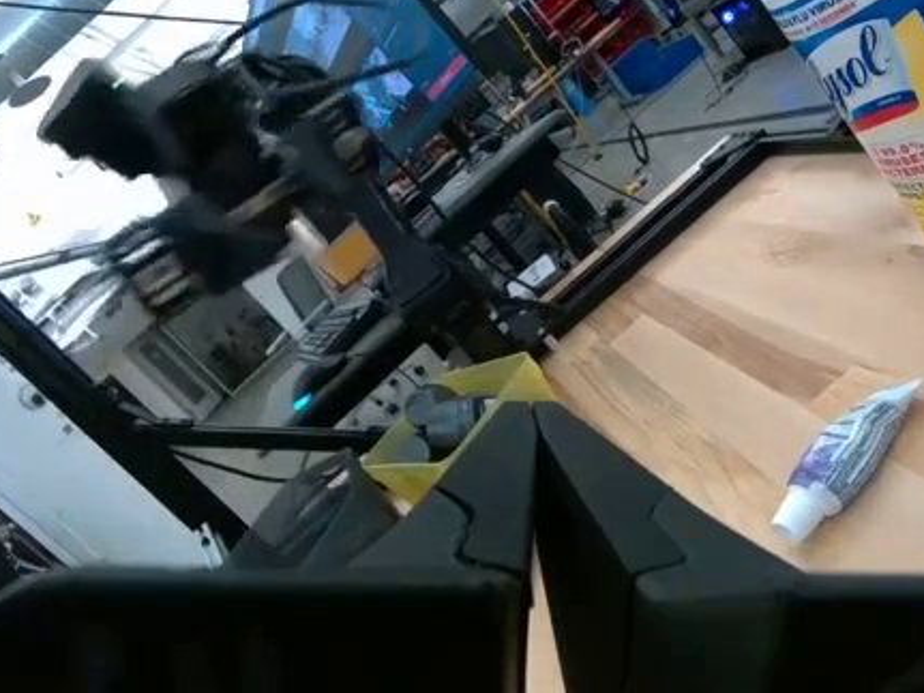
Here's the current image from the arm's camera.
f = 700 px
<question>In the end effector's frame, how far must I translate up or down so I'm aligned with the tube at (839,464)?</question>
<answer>down 12.4 cm</answer>
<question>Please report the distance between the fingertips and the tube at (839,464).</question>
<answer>27.3 cm</answer>
